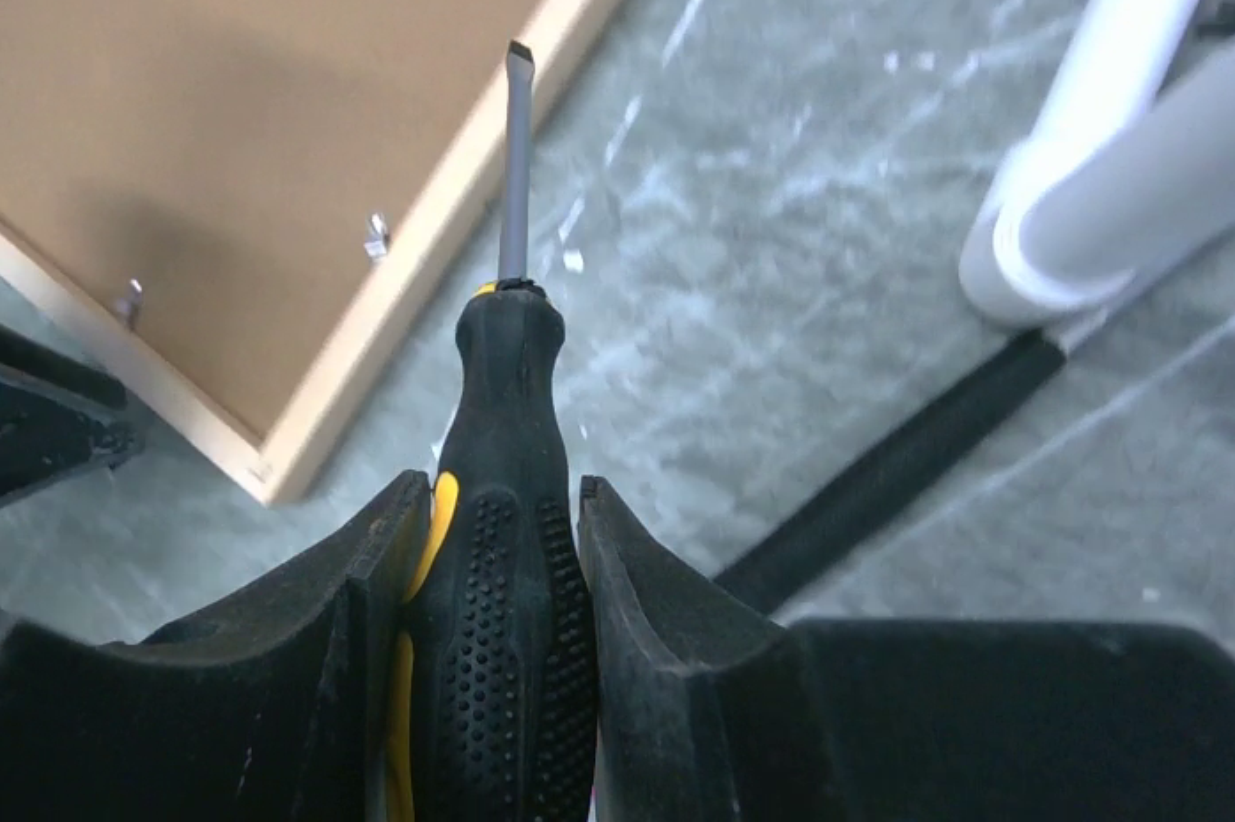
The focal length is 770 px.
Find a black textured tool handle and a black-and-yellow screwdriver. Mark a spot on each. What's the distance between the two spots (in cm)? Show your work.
Black textured tool handle: at (877, 486), depth: about 23.0 cm
Black-and-yellow screwdriver: at (497, 670), depth: about 9.7 cm
Gap across the image: about 10.8 cm
Depth gap = 23.0 - 9.7 = 13.3 cm
Total distance = sqrt(gap across the image^2 + depth gap^2) = sqrt(10.8^2 + 13.3^2) = 17.1 cm
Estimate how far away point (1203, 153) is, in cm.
12.2
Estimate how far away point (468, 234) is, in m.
0.29
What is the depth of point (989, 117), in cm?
24.0
